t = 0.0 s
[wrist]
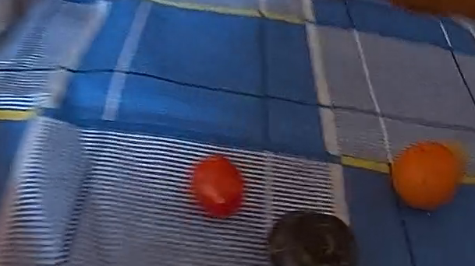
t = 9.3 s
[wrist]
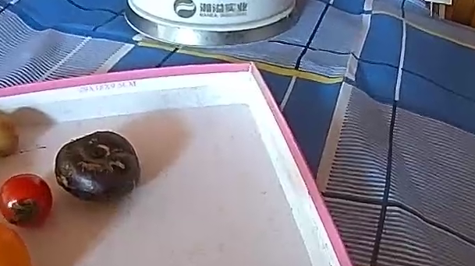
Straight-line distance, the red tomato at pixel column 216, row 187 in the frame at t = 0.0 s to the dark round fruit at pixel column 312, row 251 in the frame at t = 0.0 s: 6 cm.
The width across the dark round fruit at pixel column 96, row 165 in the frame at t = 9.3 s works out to 4 cm.
